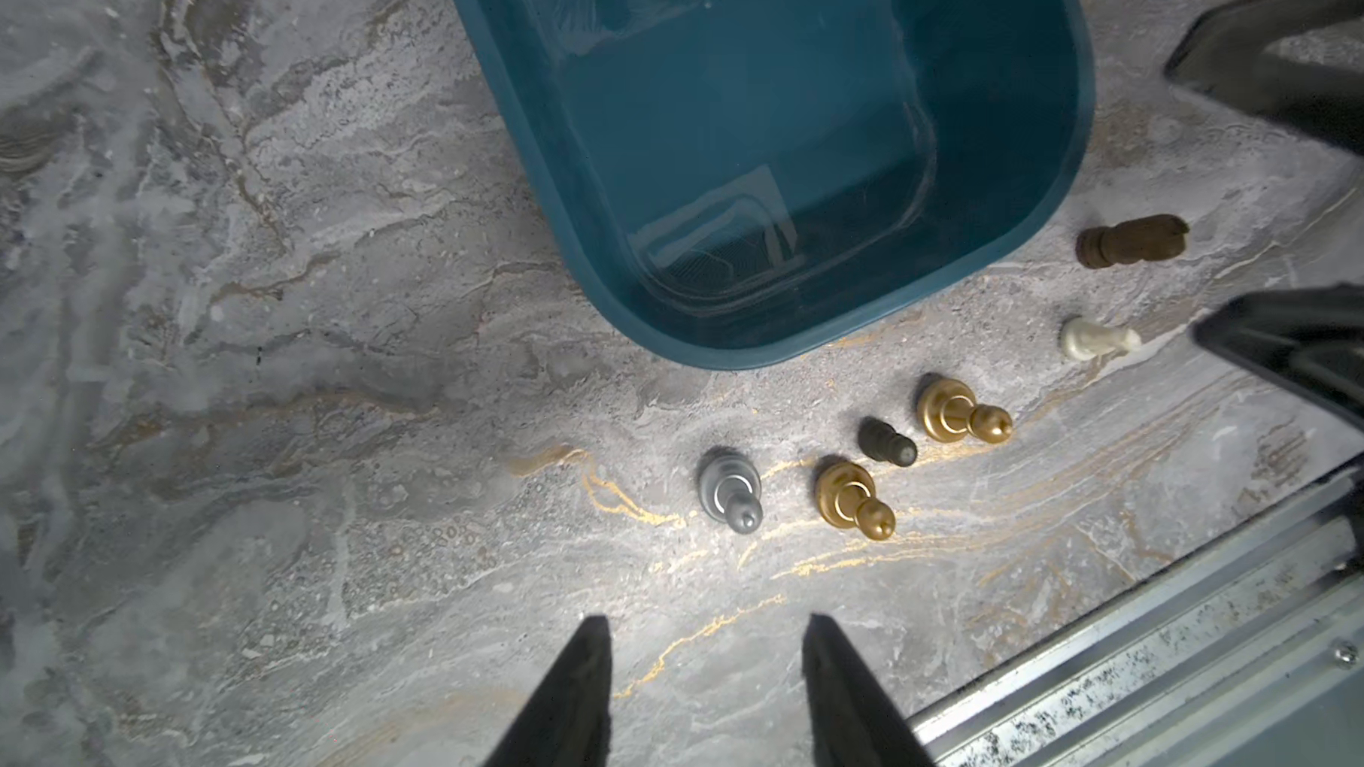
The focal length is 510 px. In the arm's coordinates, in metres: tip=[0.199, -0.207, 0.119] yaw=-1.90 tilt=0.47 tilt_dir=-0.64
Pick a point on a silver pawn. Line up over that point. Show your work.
Silver pawn: pixel (730, 488)
Going straight down, the gripper lands at: (672, 488)
Gap right in the picture ≈ 0.020 m
Gap up in the picture ≈ 0.004 m
Picture right, in the arm's axes = (cos(yaw), sin(yaw)) = (cos(-1.90), sin(-1.90)) = (-0.323, -0.946)
Picture up, in the arm's axes = (-sin(yaw), cos(yaw)) = (0.946, -0.323)
Move = gap right × picture right + gap up × picture up = 0.020 × (-0.323, -0.946) + 0.004 × (0.946, -0.323) = (-0.003, -0.020) m
New position = tip + move = (0.199, -0.207) + (-0.003, -0.020) = (0.196, -0.227) m
Length of the move = √((-0.003)² + (-0.020)²) = 0.02022 m
Lined up before the move (within 0.02 m)? 0.02022 ≥ 0.02, so no
